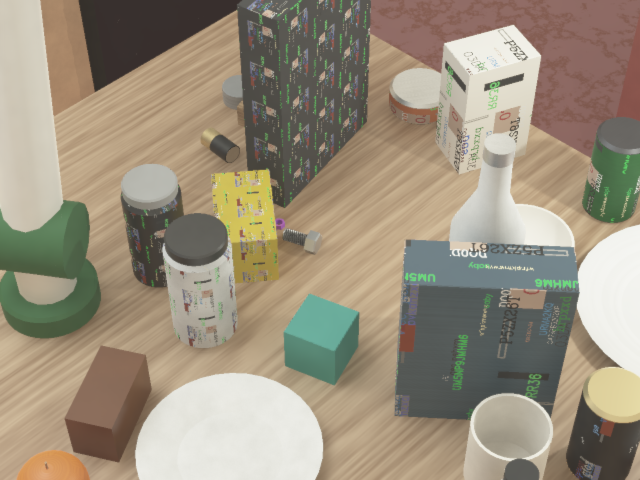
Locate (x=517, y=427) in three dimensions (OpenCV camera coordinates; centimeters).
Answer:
(20.3, 19.2, 122.8)

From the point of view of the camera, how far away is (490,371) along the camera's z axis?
3.980 feet

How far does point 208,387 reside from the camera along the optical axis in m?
1.288

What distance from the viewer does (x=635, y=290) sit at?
139.7cm

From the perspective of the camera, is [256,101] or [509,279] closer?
[509,279]

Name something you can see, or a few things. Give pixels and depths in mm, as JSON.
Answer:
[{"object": "box", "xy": [485, 94], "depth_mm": 1457}]

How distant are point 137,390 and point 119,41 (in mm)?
1469

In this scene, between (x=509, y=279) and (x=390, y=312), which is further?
(x=390, y=312)

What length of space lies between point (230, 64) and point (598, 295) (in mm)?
634

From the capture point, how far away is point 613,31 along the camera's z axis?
2.962 metres

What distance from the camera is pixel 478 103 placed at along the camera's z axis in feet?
4.799

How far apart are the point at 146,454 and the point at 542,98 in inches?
70.47

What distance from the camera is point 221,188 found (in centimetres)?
142.2

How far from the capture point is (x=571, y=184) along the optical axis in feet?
5.011

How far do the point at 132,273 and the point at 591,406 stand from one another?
1.873ft

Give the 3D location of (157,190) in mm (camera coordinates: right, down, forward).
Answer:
(-178, -54, 1314)

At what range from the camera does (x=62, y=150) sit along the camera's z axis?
1.575 m

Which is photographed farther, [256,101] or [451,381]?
[256,101]
